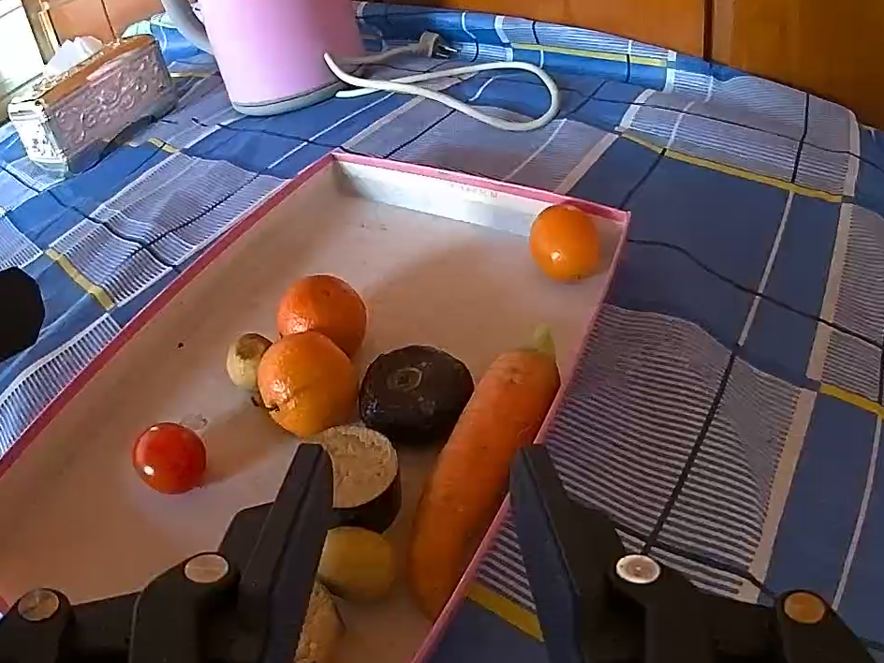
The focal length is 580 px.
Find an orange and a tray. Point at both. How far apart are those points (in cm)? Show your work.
Orange: at (326, 304), depth ≈ 24.1 cm
Tray: at (430, 245), depth ≈ 31.6 cm
Offset in the image plane ≈ 5.5 cm
Depth offset = 31.6 − 24.1 = 7.5 cm
Straight-line distance = √(offset in the image plane² + depth offset²) = √(5.5² + 7.5²) = 9.3 cm
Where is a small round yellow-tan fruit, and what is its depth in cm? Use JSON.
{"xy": [357, 567], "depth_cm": 16.7}
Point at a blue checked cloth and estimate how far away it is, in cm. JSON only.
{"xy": [861, 376], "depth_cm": 21.5}
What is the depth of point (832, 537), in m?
0.164
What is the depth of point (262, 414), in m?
0.241
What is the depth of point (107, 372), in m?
0.241
